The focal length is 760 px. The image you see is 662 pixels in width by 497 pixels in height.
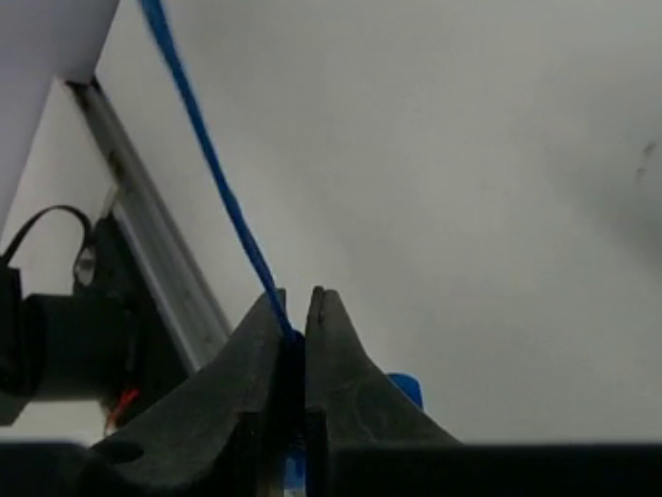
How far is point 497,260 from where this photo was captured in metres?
0.253

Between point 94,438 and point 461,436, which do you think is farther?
point 94,438

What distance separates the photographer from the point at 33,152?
65.6 cm

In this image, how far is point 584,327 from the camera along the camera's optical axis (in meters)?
0.226

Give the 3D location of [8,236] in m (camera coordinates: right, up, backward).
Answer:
(-0.300, 0.011, -0.704)

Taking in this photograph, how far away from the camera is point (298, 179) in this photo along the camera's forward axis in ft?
1.145

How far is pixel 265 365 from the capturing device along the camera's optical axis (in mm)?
104

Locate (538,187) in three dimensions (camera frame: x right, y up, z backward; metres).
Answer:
(0.067, 0.020, -0.243)

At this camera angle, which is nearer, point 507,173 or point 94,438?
point 507,173

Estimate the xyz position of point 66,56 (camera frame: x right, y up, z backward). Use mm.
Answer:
(-227, 165, -641)

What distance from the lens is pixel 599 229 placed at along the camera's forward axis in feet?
0.736

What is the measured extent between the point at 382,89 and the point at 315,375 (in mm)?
224

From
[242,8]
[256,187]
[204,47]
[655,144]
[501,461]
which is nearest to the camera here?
[501,461]

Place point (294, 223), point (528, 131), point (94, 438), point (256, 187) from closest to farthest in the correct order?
point (528, 131) → point (294, 223) → point (256, 187) → point (94, 438)

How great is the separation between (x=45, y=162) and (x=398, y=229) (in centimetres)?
43.3

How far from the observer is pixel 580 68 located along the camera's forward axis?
234mm

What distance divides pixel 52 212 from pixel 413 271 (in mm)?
406

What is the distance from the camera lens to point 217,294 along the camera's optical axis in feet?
1.297

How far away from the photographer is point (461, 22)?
27.7 cm

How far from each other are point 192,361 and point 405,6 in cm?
20.8

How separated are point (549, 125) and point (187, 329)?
0.238 m

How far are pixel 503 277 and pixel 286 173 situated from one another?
0.454 feet
